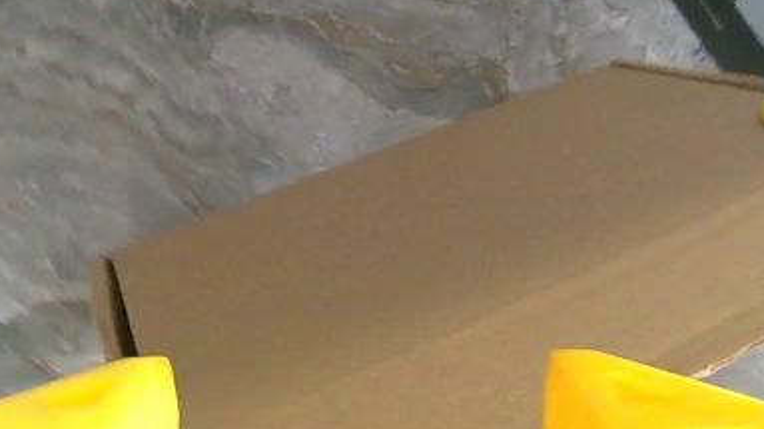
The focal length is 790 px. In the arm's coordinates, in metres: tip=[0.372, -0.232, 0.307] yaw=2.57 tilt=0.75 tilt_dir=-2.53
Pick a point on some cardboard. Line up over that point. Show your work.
Cardboard: pixel (360, 322)
Where the gripper would land: (178, 330)
Gap right in the image ≈ 0.048 m
Gap up in the image ≈ 0.003 m
Image right, in the arm's axes = (cos(yaw), sin(yaw)) = (cos(2.57), sin(2.57)) = (-0.841, 0.541)
Image up, in the arm's axes = (-sin(yaw), cos(yaw)) = (-0.541, -0.841)
Move = gap right * image right + gap up * image up = 0.048 * (-0.841, 0.541) + 0.003 * (-0.541, -0.841) = (-0.042, 0.023) m
New position = tip + move = (0.372, -0.232) + (-0.042, 0.023) = (0.330, -0.209) m
Length of the move = sqrt((-0.042)^2 + 0.023^2) = 0.048 m
Lined up already (within 0.02 m)? 0.048 >= 0.02, so no
